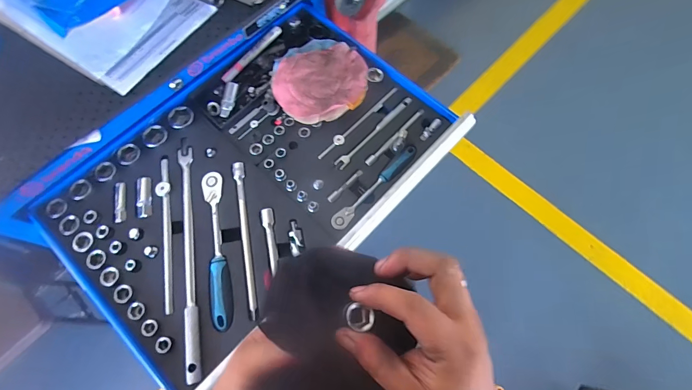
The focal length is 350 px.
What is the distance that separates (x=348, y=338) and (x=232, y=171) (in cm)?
40.8

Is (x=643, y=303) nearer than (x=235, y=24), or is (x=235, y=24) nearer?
(x=235, y=24)

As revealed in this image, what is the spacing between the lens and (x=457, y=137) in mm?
566

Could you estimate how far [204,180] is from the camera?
0.564 m

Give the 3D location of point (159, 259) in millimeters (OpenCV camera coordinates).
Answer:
(-279, 96, 524)

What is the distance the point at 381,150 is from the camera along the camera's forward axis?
58.6 cm

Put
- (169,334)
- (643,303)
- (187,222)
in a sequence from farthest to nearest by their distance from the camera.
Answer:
(643,303), (187,222), (169,334)

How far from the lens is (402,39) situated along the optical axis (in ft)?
5.222

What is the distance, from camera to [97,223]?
21.04 inches

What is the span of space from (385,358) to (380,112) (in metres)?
0.464

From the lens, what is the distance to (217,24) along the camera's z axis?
0.579 meters

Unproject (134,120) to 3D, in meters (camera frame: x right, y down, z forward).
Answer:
(-0.334, -0.117, 0.553)

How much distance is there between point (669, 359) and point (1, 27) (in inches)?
77.78

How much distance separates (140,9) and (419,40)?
128.5cm

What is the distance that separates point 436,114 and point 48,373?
5.670 ft

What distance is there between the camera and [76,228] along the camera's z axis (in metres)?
0.532

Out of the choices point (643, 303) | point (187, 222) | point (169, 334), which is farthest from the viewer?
point (643, 303)

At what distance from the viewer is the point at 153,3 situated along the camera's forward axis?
0.570 meters

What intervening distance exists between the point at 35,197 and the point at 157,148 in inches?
6.98

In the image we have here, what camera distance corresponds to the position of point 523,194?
1.495 metres

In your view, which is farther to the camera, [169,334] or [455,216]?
[455,216]

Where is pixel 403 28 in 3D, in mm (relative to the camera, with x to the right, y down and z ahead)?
(261, -755, 1588)

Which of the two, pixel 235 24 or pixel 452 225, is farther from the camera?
pixel 452 225
